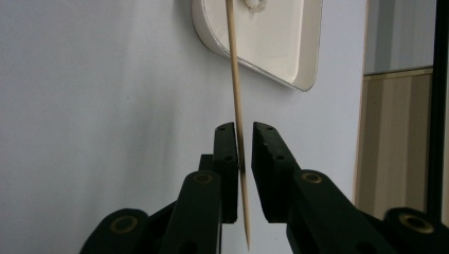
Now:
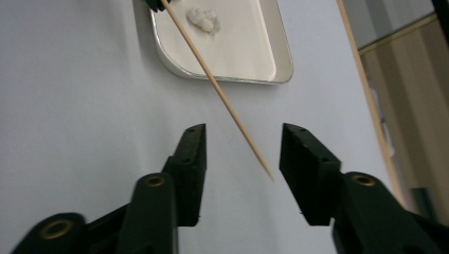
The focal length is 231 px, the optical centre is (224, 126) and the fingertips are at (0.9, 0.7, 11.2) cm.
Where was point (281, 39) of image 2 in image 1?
[313, 44]
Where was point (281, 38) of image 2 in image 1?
[314, 43]
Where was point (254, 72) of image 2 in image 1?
[278, 69]
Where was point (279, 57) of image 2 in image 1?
[304, 62]
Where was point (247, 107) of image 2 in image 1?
[259, 103]
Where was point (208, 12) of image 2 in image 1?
out of view
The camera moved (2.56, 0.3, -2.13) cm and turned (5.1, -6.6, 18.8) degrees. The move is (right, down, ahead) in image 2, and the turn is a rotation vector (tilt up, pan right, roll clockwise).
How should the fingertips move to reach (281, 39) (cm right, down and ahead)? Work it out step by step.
Match in image 1: (313, 44)
Lens distortion: small
Without the rotation = (313, 44) rotated by (-5.1, 6.6, -18.8) degrees = (312, 34)
Disparity in x = 312 - 281 = 31 px
Pixels from centre = 312 - 224 = 88 px
Depth = (focal length * move right - pixels from centre * move ahead) / disparity = (231 * 2.56 - 88 * (-2.13)) / 31 = (591.36 - (-187.44)) / 31 = 778.8 / 31 = 25.1 cm
Right of the camera = (x - centre x) * depth / focal length = (281 - 224) * 25.1 / 231 = 6.2 cm
Down from the camera = (y - centre y) * depth / focal length = (39 - 126) * 25.1 / 231 = -9.5 cm
Offset = (right, down, depth) - fingertips = (6.2, -9.5, 25.1) - (0.9, 0.7, 11.2) = (5.3, -10.2, 13.9) cm
Between the fingers? no
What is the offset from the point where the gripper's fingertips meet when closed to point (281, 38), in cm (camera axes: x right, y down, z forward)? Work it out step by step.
Match in image 1: (314, 43)
Lens distortion: small
Without the rotation = (314, 43) rotated by (-5.1, 6.6, -18.8) degrees = (313, 33)
Disparity in x = 313 - 281 = 32 px
Pixels from centre = 313 - 224 = 89 px
Depth = (focal length * move right - pixels from centre * move ahead) / disparity = (231 * 2.56 - 89 * (-2.13)) / 32 = (591.36 - (-189.57)) / 32 = 780.93 / 32 = 24.4 cm
Right of the camera = (x - centre x) * depth / focal length = (281 - 224) * 24.4 / 231 = 6.0 cm
Down from the camera = (y - centre y) * depth / focal length = (38 - 126) * 24.4 / 231 = -9.3 cm
Offset = (right, down, depth) - fingertips = (6.0, -9.3, 24.4) - (0.9, 0.7, 11.2) = (5.1, -10.0, 13.2) cm
Between the fingers? no
